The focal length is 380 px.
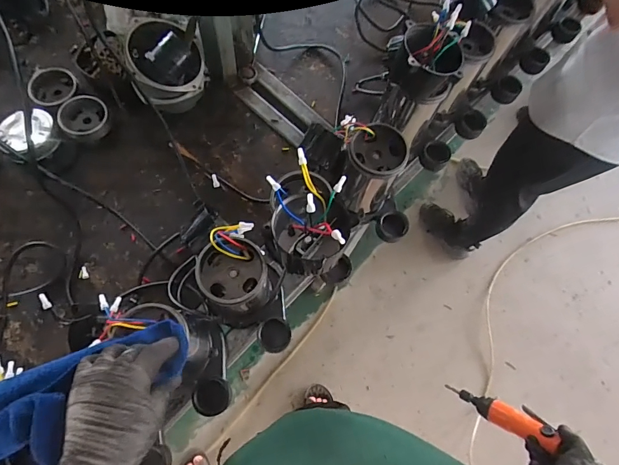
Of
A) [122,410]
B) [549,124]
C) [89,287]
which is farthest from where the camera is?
[549,124]

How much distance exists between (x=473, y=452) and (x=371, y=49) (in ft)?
4.272

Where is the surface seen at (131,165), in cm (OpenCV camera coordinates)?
(-34.7, -13.0, 74.5)

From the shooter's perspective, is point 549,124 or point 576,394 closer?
point 549,124

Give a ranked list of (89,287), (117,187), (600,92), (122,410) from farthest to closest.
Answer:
(600,92)
(117,187)
(89,287)
(122,410)

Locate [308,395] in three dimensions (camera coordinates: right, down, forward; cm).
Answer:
(-0.5, 57.2, 134.1)

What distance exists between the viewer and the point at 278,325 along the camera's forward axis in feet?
2.046

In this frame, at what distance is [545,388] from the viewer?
143.6 cm

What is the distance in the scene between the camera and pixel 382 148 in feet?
1.978

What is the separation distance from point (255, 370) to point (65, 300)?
83.6 centimetres

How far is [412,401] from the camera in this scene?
138.7 cm

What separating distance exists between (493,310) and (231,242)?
1354mm

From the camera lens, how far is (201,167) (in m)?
0.752

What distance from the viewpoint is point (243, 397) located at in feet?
4.397

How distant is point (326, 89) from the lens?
84.1cm

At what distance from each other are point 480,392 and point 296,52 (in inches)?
51.11

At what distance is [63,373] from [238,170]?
1.489ft

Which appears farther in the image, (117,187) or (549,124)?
(549,124)

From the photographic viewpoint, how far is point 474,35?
686 mm

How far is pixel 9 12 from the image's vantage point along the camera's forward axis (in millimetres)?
787

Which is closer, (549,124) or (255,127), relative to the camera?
(255,127)

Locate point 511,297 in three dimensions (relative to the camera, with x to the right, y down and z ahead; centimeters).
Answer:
(82.1, 26.2, 155.1)

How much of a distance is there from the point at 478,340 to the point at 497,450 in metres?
0.375
